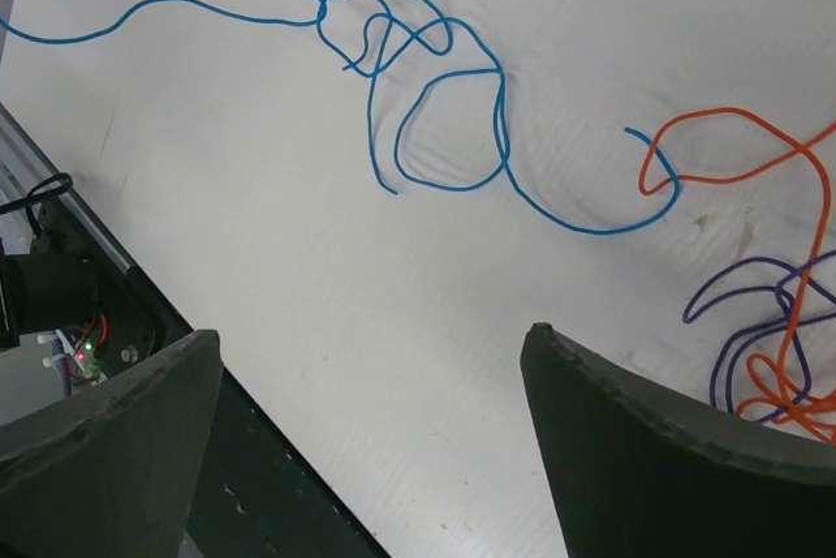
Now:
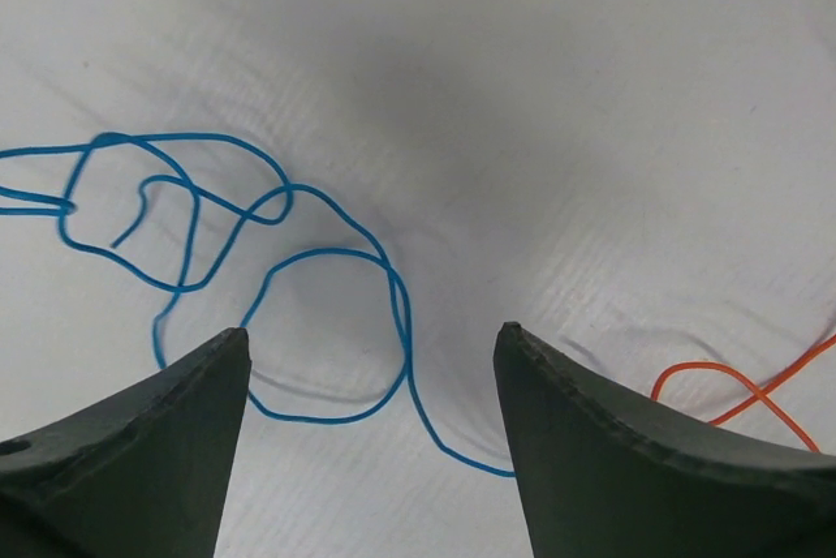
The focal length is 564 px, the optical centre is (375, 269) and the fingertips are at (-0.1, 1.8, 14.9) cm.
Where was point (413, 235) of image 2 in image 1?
[518, 52]
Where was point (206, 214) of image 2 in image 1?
[393, 32]
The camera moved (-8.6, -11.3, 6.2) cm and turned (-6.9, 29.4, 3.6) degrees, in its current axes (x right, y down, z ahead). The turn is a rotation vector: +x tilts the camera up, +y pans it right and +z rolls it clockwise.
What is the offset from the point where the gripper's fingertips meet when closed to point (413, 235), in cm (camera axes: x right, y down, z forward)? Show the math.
In image 1: (518, 52)
Lens distortion: small
Corrected for the turn = (518, 52) rotated by (6.9, -29.4, -3.6) degrees = (204, -34)
Shift in y = -34 - 235 = -269 px
Pixels from centre = -34 - 269 = -303 px
Depth = (focal length * move down - pixels from centre * move ahead) / shift = (564 * (-11.3) - (-303) * 6.2) / (-269) = (-6373.2 - (-1878.6)) / (-269) = -4494.6 / (-269) = 16.7 cm
Right of the camera = (x - centre x) * depth / focal length = (413 - 375) * 16.7 / 564 = 1.1 cm
Down from the camera = (y - centre y) * depth / focal length = (235 - 269) * 16.7 / 564 = -1.0 cm
From the fingertips = (right, down, depth) - fingertips = (1.1, -1.0, 16.7) - (-0.1, 1.8, 14.9) = (1.2, -2.8, 1.8) cm
If I closed now, would that point be between the fingertips? no
